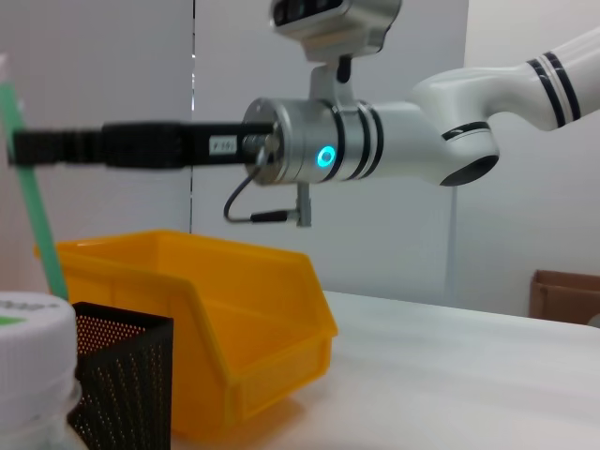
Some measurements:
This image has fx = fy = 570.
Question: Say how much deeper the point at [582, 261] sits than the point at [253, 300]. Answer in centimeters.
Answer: approx. 184 centimeters

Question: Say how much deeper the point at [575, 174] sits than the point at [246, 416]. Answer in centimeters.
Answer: approx. 192 centimeters

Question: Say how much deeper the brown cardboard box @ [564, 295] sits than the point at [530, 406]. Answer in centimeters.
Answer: approx. 180 centimeters

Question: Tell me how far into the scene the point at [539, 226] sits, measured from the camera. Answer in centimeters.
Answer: approx. 236 centimeters

